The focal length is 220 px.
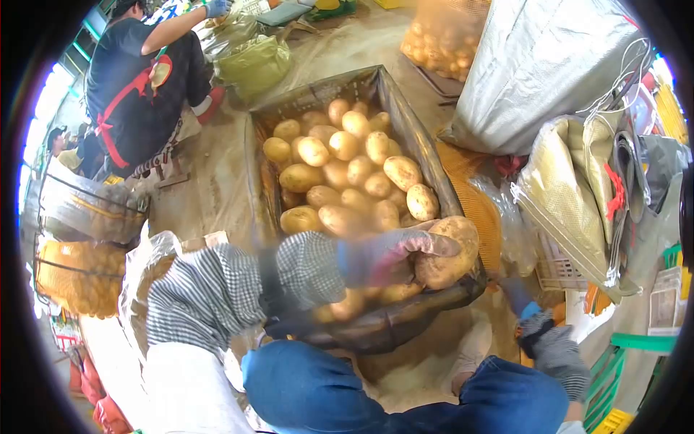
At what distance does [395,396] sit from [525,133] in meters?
0.861

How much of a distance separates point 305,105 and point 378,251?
1.714ft

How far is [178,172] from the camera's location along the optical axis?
726mm

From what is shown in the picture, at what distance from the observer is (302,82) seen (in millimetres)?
802

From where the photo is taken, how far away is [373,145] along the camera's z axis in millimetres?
491

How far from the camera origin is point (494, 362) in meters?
0.316

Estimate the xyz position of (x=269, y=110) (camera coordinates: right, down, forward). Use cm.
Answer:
(-24.9, -29.3, 52.8)

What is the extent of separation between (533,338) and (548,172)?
0.331 metres

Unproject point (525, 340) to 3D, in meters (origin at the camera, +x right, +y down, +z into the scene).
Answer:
(0.348, 0.259, 0.315)

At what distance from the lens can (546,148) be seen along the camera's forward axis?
300 millimetres

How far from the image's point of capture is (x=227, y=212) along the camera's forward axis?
0.698 metres

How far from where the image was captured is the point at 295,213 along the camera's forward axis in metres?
0.475

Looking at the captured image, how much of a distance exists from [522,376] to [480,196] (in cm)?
50.4

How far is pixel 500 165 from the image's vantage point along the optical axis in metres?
0.679

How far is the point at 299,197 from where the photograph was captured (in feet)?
1.817

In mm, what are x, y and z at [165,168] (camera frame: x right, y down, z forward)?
(-960, -241, 762)

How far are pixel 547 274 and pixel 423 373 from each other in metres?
0.507
